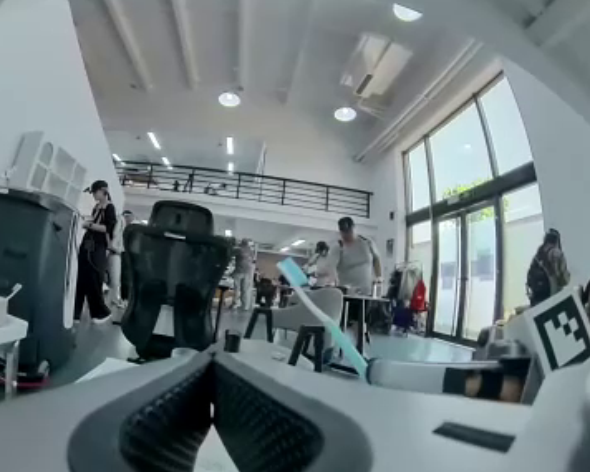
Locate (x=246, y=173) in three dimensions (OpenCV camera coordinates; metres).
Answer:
(-1.264, -1.717, 6.582)

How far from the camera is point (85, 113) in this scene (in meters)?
2.388

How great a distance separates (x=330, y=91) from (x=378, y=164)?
2.280 m

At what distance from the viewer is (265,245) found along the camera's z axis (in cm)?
672.2

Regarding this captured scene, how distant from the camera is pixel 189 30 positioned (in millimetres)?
4350

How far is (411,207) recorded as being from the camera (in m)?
6.088

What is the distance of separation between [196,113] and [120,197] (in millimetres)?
3567

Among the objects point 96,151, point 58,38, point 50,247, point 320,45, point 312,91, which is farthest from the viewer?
point 312,91

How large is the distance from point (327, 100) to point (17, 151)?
6.718 metres

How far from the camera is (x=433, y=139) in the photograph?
213.59 inches

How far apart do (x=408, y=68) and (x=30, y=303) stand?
22.020 ft

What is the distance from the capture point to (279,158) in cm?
652.6

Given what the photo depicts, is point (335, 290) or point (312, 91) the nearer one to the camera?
point (335, 290)

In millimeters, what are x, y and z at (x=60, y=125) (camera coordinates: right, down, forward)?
(-2637, -1372, 1917)

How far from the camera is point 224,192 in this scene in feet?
20.836

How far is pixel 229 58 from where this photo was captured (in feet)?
17.379

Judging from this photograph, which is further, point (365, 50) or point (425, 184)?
point (425, 184)

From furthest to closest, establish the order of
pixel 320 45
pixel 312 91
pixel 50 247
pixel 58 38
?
pixel 312 91, pixel 320 45, pixel 58 38, pixel 50 247

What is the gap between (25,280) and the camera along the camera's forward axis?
2.326 feet

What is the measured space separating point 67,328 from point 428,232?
6117mm

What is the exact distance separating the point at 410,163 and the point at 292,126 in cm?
314.1

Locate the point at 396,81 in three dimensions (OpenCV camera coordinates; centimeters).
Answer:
(243.9, -333.1, 521.8)

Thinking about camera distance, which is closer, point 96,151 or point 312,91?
point 96,151
